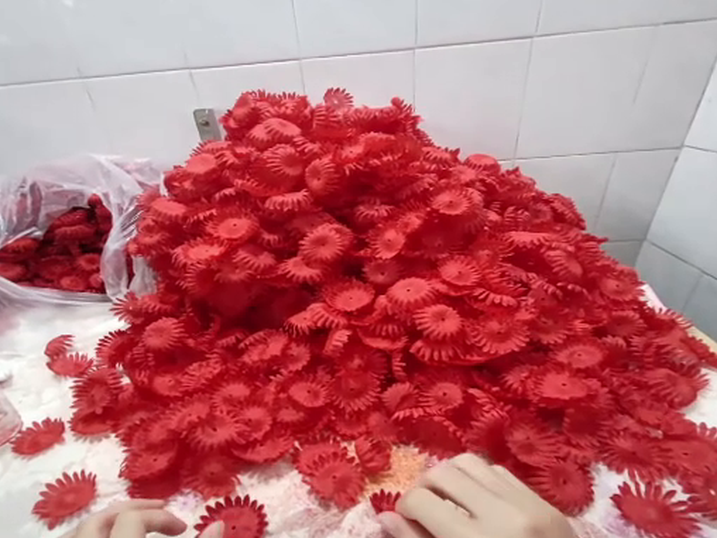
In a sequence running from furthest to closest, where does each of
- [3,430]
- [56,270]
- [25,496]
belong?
[56,270] → [3,430] → [25,496]

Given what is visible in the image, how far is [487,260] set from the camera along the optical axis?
0.382m

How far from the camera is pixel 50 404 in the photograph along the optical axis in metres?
0.375

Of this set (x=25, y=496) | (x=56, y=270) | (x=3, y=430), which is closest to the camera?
(x=25, y=496)

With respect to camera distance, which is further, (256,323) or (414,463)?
(256,323)

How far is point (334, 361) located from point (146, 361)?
0.581 feet

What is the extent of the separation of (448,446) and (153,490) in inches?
7.93

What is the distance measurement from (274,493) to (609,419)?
23.3 centimetres

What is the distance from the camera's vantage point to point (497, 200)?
0.497 m

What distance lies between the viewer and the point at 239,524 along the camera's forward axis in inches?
10.18

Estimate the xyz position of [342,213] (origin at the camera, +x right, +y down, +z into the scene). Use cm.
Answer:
(-1.5, -6.7, 40.5)

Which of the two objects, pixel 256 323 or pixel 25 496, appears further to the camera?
pixel 256 323

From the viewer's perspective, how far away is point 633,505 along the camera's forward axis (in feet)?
0.878

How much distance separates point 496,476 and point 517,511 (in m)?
0.026

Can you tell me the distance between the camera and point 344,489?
0.921ft

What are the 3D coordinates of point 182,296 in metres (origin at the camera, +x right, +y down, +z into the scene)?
(-0.174, 0.036, 0.428)

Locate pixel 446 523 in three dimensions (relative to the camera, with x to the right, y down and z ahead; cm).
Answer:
(3.9, 15.0, 19.9)

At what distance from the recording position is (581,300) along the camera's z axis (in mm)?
384

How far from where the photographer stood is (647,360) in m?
0.370

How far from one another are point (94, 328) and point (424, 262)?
39.1 cm

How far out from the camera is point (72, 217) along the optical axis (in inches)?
22.02

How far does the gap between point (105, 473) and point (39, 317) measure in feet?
1.044
